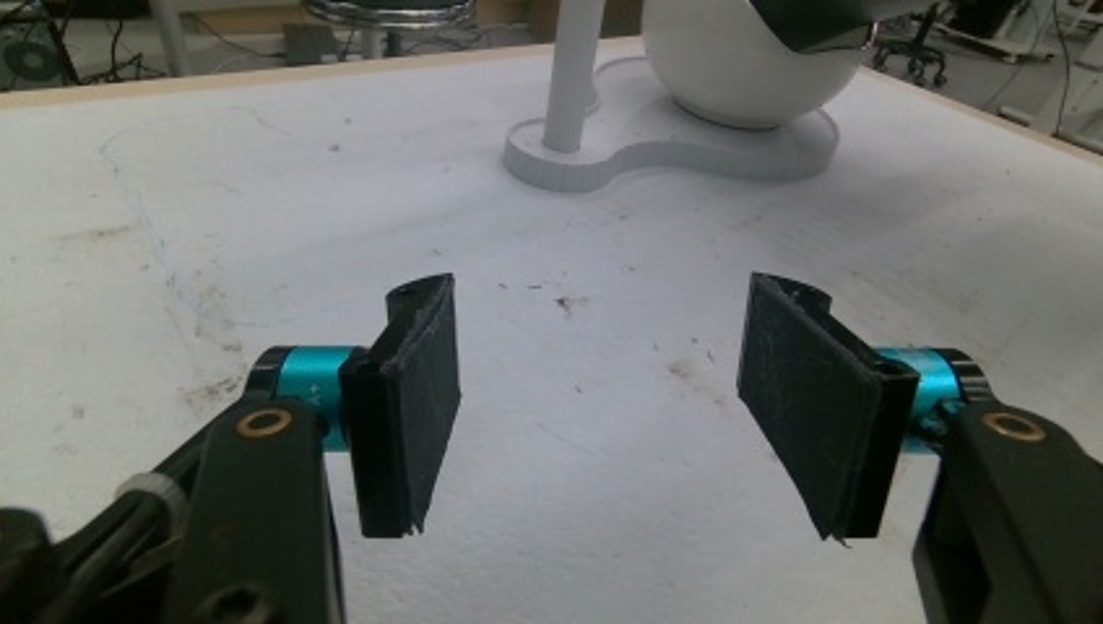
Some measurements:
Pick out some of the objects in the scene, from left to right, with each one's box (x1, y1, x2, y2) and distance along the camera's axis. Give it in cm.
gray plastic stand: [502, 57, 838, 192]; 33.7 cm
white round object: [643, 0, 861, 130]; 31.2 cm
black office chair: [871, 3, 947, 88]; 305.9 cm

